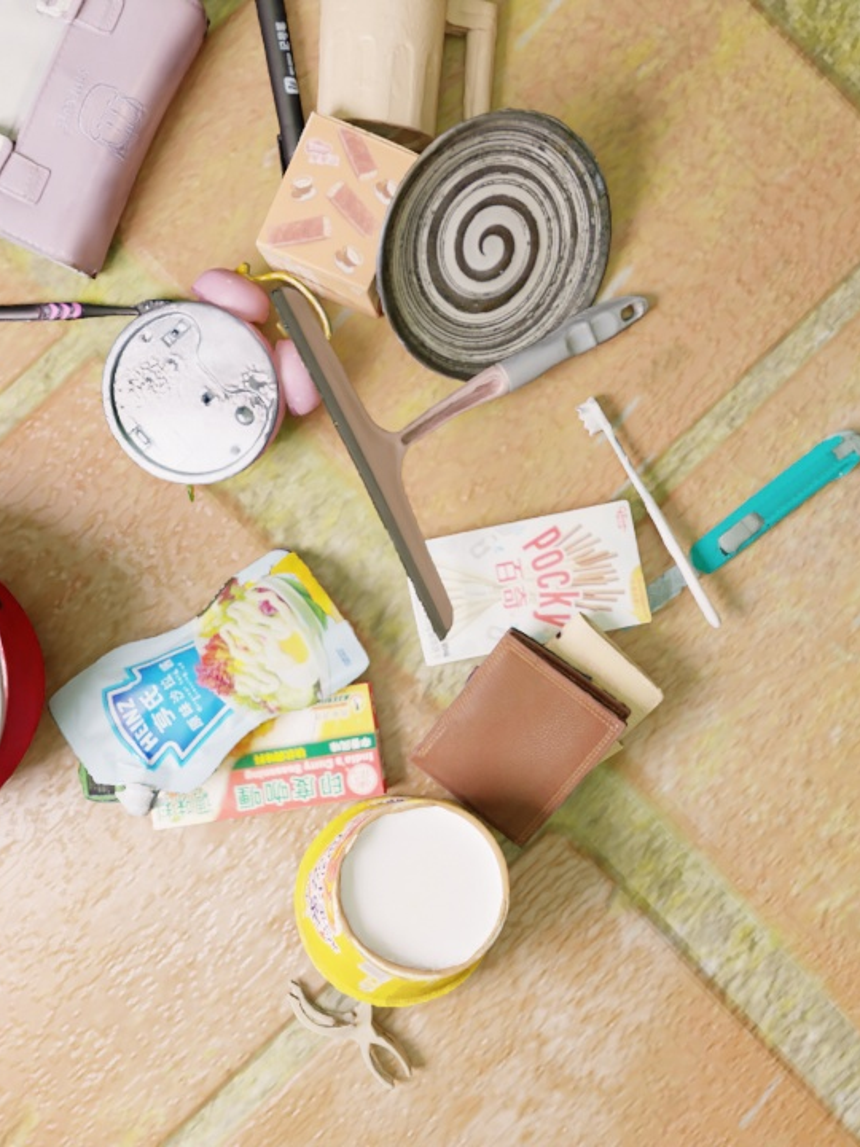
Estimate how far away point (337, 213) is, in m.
0.92
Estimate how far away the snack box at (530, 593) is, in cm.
99.0
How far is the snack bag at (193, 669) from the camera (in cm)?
95.6
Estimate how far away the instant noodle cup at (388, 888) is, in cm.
92.7
